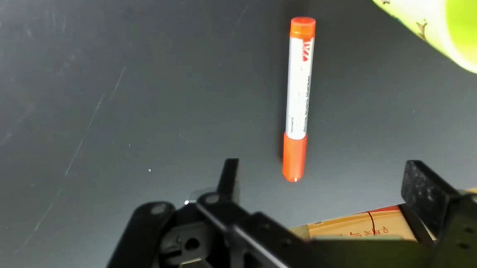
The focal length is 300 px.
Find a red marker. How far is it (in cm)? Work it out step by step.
Position in the image: (299, 89)
Edges: (286, 98), (309, 100)
Span in the image = √((309 - 286)² + (100 - 98)²) = 23 px
Real span ≈ 1.7 cm
Distance from the camera = focal length · real span / span in the image = 300 · 1.7 / 23 = 22.2 cm
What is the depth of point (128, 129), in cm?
24.8
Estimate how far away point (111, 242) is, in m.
0.332
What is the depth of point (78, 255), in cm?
34.1
